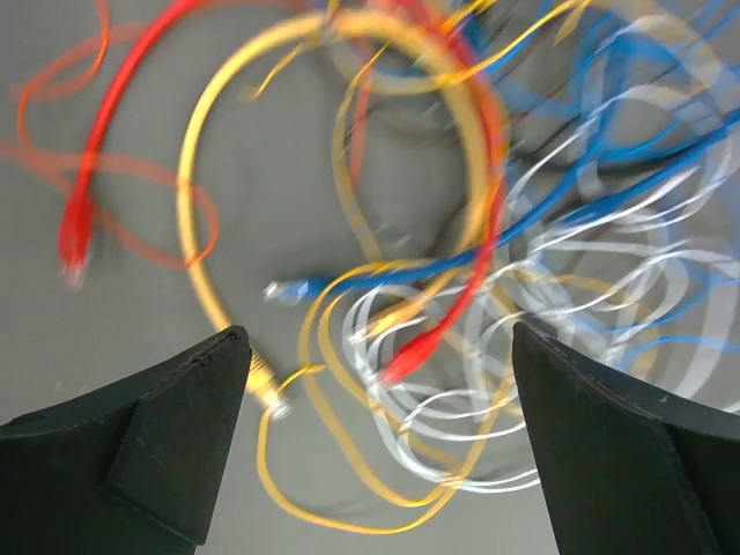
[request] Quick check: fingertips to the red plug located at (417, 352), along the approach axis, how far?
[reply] 49 mm ahead.
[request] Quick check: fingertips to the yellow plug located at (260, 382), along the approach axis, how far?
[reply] 35 mm ahead.
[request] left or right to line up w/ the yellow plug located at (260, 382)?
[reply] Hmm, left.
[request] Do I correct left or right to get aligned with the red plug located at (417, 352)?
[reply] Right, that's it.
